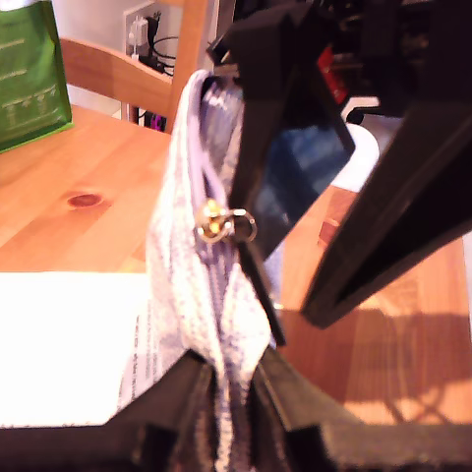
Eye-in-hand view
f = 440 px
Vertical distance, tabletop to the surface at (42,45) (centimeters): 9.4
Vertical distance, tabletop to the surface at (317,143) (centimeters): 18.8
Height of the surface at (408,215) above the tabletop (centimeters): 19.7
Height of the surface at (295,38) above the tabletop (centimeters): 21.8
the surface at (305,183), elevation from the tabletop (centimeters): 17.9
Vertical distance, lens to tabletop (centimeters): 25.9
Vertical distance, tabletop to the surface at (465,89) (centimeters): 22.6
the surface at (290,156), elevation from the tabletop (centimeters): 18.8
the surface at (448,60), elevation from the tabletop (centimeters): 23.0
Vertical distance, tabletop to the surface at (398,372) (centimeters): 0.0
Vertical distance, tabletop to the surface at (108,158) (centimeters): 0.0
